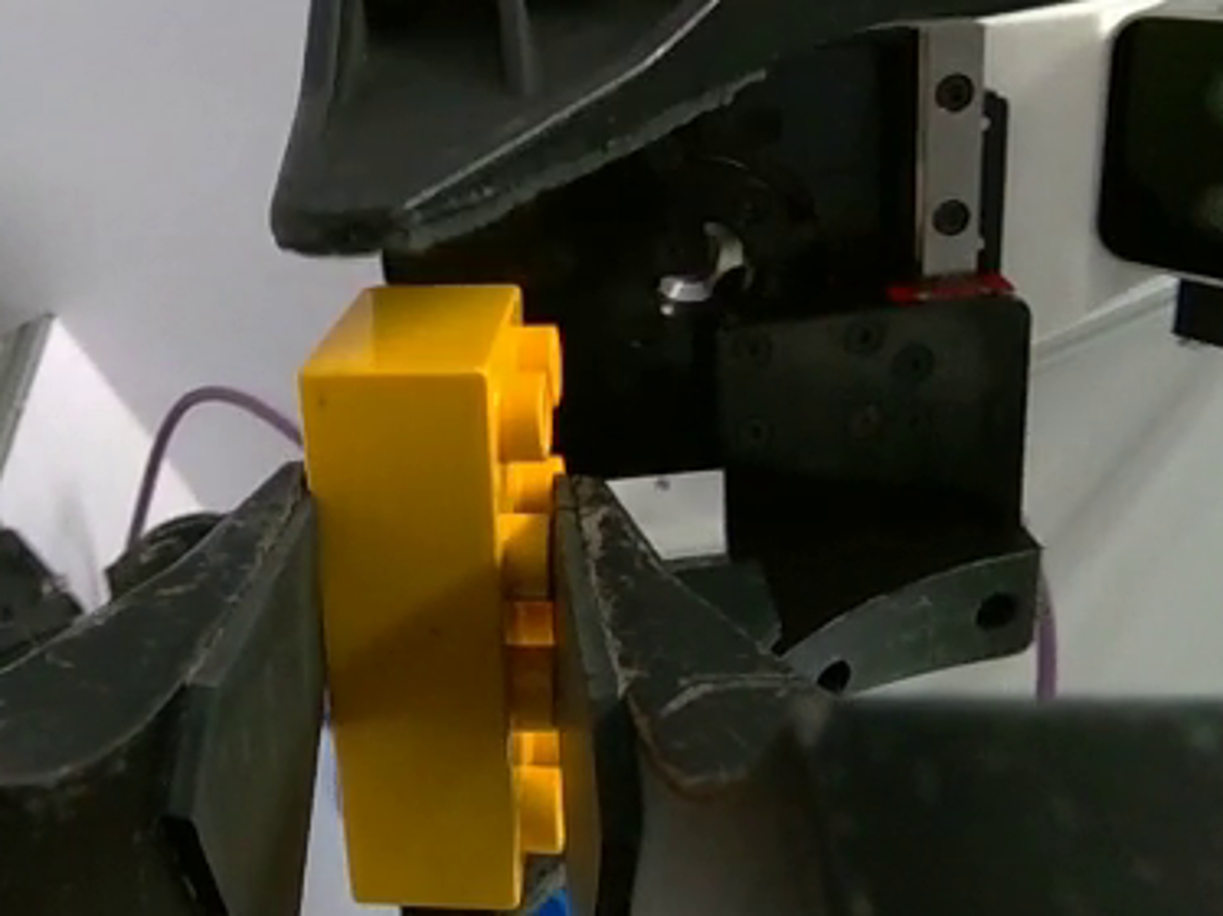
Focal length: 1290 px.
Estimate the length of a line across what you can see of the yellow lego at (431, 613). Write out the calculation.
Physical size ≈ 7.0 cm
Endpoints: (431, 286), (431, 904)
Size in the image = 904 − 286 = 618 px
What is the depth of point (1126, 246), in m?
0.213
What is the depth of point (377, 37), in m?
0.159
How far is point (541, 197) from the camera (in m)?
0.198
